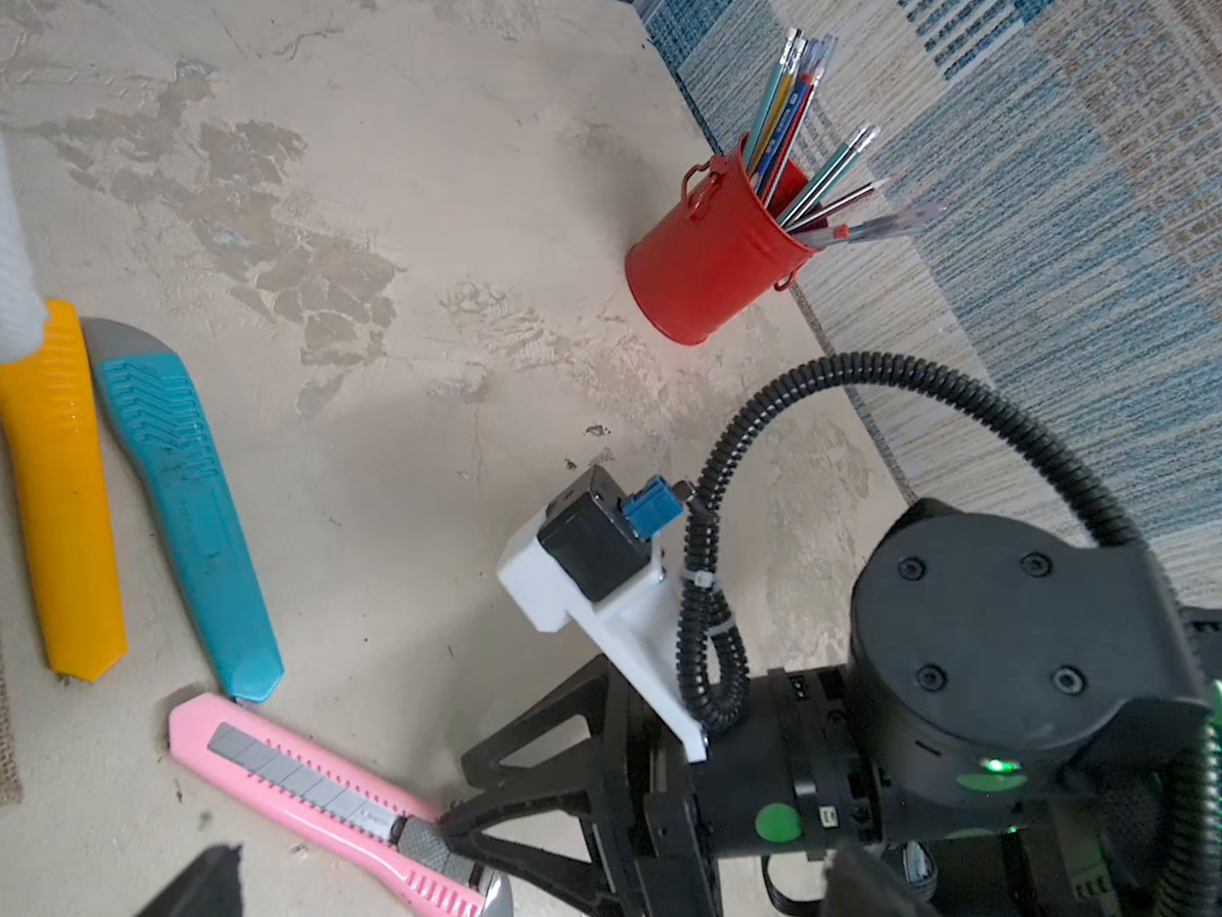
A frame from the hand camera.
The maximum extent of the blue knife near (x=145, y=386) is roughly 0.158 metres.
